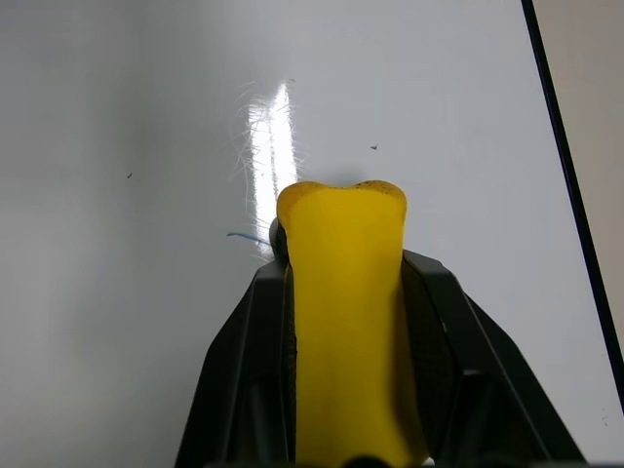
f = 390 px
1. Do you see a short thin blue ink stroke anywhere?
Yes
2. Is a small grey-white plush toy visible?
No
